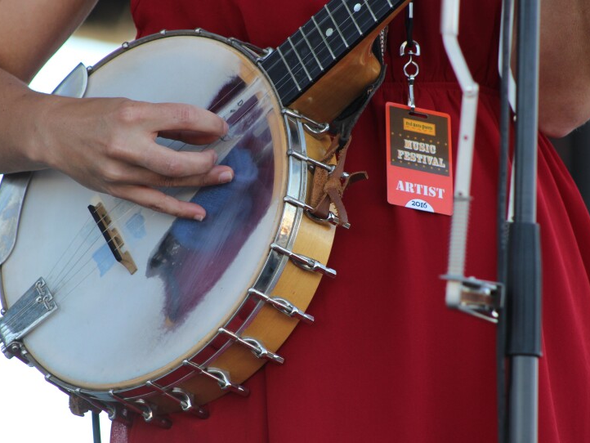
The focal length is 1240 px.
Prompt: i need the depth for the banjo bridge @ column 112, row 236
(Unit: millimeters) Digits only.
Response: 1107

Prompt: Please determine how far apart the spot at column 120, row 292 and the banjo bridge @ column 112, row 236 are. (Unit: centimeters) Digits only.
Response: 5.4

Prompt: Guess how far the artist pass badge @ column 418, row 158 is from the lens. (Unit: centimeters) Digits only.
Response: 101.8

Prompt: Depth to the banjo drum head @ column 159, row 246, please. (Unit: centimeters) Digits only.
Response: 106.8

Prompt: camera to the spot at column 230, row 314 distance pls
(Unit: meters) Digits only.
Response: 0.988

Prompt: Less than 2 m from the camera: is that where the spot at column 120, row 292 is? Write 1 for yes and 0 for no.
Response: 1

